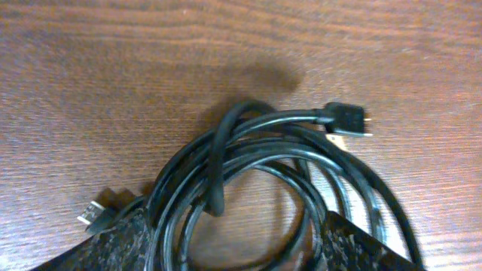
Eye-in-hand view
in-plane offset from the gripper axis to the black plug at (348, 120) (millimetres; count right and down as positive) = (52, -27)
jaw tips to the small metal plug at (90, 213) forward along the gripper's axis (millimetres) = 25
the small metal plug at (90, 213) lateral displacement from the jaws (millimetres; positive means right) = -78
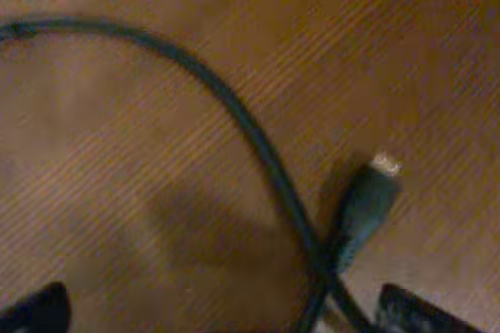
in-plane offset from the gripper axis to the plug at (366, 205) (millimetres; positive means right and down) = (54, -11)
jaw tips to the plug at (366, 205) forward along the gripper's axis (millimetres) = 37
